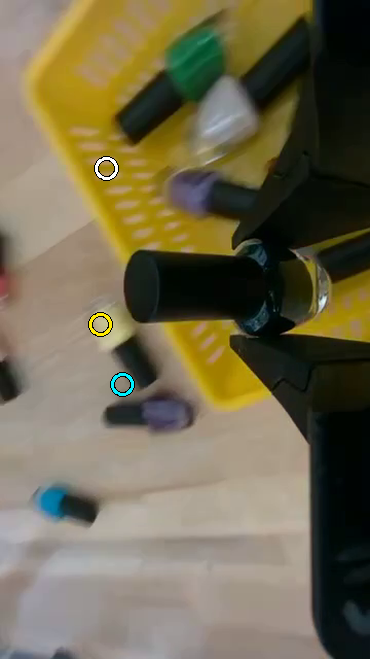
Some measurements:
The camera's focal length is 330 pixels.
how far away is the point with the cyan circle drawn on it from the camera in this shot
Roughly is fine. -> 9in.
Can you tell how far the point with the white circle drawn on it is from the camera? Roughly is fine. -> 6in.
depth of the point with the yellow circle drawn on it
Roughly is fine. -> 8in.
